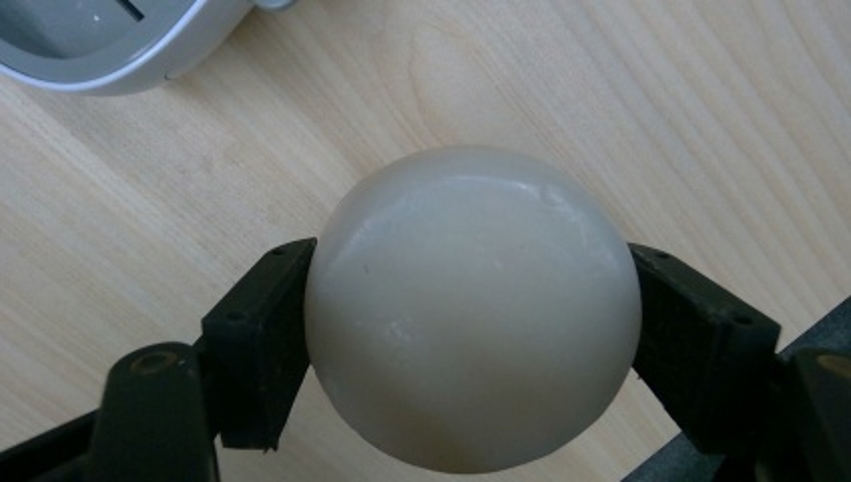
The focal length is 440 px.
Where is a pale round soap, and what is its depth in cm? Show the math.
Pixel: (474, 300)
Endpoints: (306, 310), (639, 310)
Apparent size = 639 − 306 = 333 px
Actual size ≈ 6.2 cm
Depth = focal length × actual size / apparent size = 440 × 6.2 / 333 = 8.2 cm
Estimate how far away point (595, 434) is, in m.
0.207
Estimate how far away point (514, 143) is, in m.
0.170
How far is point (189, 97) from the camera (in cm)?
15.4
